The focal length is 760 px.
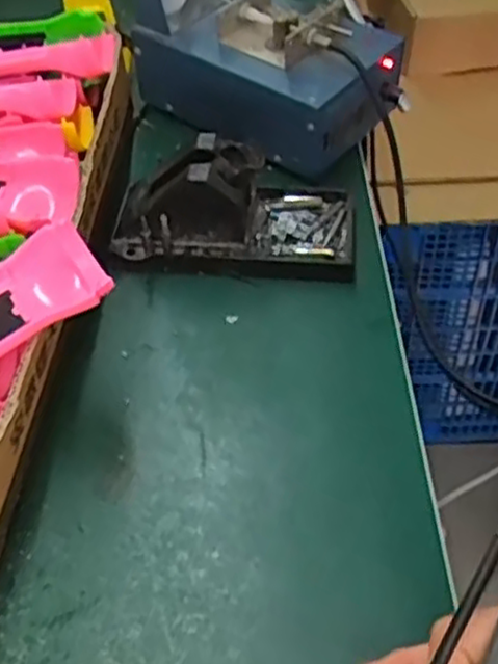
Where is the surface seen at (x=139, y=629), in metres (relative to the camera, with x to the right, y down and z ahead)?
(-0.050, 0.135, 0.354)

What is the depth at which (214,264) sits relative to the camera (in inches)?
19.21

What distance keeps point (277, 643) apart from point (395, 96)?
0.381m

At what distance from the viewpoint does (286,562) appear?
37.5cm

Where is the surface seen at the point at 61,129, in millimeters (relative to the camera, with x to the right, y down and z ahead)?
(-123, -133, 489)

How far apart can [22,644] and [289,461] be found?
0.157m

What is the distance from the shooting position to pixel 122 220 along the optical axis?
1.621ft

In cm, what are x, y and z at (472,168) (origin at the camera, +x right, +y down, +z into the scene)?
(24.3, -17.8, 81.6)

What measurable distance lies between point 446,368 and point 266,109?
0.697m

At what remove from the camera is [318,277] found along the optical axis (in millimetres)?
487

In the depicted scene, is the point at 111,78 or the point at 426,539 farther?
the point at 111,78

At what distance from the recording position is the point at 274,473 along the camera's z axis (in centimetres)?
40.8

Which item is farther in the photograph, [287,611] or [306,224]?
[306,224]

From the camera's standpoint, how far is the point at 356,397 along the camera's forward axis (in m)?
0.441

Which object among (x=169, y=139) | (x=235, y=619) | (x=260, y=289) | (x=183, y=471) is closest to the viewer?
(x=235, y=619)

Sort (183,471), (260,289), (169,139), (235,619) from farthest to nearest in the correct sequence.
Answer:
(169,139) > (260,289) > (183,471) > (235,619)

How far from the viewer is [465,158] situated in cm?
81.7

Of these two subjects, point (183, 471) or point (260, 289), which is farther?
point (260, 289)

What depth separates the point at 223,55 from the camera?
1.735 ft

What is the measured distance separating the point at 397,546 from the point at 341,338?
13.4 cm

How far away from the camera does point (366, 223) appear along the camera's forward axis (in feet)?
1.721

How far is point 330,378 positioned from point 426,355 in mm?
673

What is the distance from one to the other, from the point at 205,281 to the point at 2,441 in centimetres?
19.0
